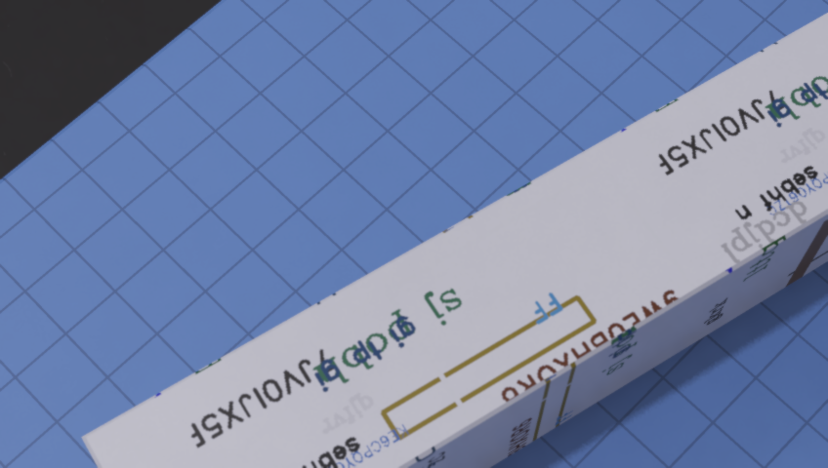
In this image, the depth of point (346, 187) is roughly 37.9 centimetres.
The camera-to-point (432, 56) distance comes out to 39.4 centimetres.
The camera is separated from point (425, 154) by 38.3 centimetres.
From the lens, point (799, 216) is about 32.6 centimetres away.
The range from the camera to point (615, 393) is 35.7 centimetres.
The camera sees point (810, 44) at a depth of 34.3 centimetres.
